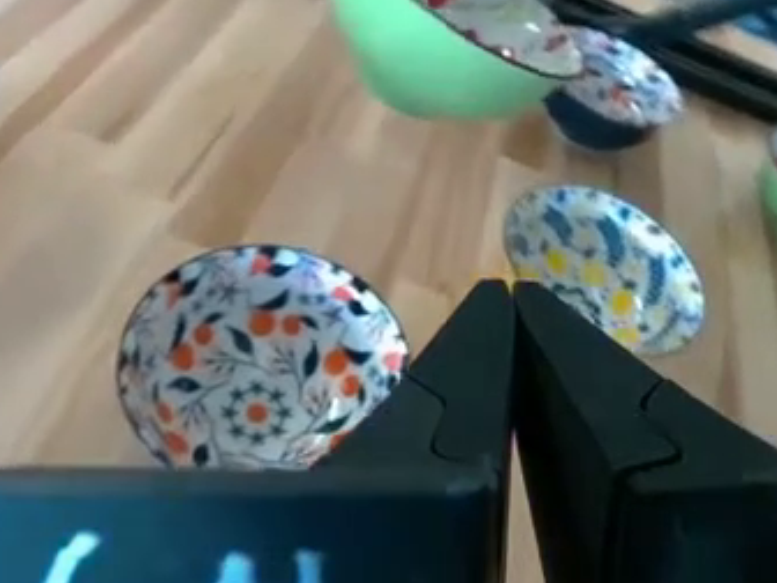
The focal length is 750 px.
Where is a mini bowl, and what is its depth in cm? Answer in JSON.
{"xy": [588, 244], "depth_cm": 47.3}
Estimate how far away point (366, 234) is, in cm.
45.1
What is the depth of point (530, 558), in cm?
34.4
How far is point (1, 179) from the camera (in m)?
0.392
